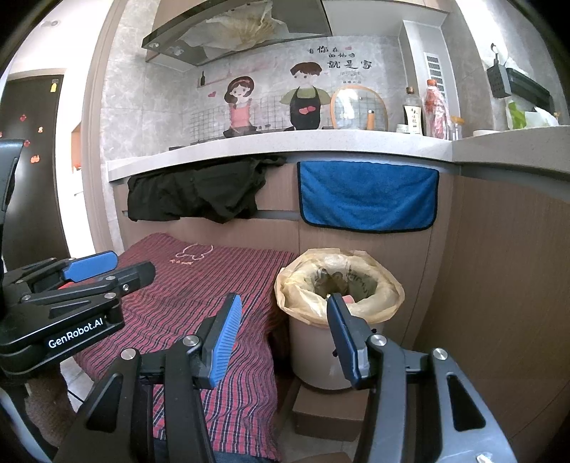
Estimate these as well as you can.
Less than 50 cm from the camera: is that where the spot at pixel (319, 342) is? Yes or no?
yes
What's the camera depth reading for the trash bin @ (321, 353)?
40.7 cm
